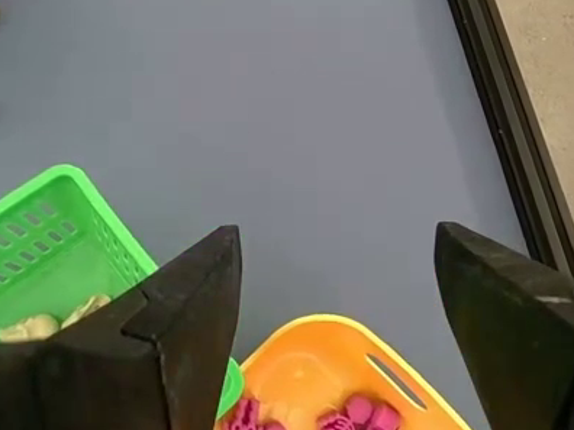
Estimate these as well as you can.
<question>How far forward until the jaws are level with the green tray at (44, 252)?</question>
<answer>9.0 centimetres</answer>
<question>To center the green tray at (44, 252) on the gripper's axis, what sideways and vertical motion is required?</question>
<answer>left 12.2 centimetres, down 5.3 centimetres</answer>
